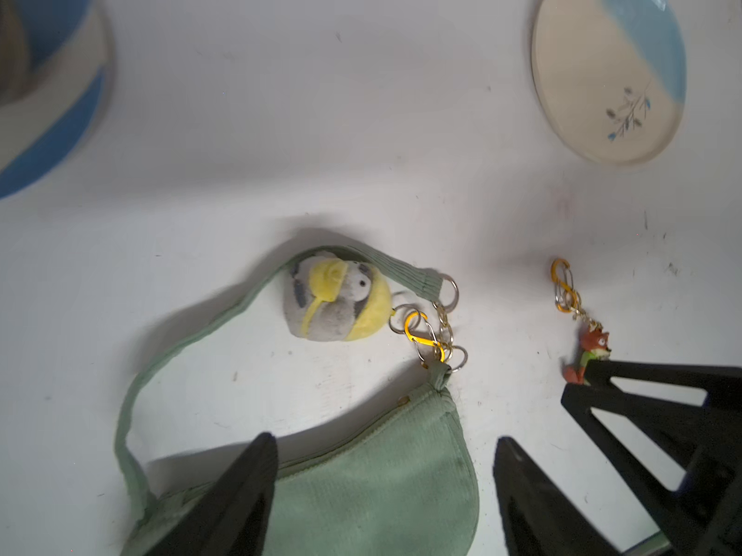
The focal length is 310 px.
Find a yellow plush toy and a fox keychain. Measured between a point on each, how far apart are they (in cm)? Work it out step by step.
Yellow plush toy: at (336, 304), depth ≈ 20.3 cm
Fox keychain: at (568, 302), depth ≈ 32.5 cm
Difference in the image plane ≈ 22.2 cm
Depth difference = 32.5 − 20.3 = 12.2 cm
Straight-line distance = √(difference in the image plane² + depth difference²) = √(22.2² + 12.2²) = 25.3 cm
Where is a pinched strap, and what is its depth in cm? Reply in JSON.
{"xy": [423, 281], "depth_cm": 28.2}
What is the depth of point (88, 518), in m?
0.215
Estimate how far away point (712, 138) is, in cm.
39.0
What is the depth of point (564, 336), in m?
0.326
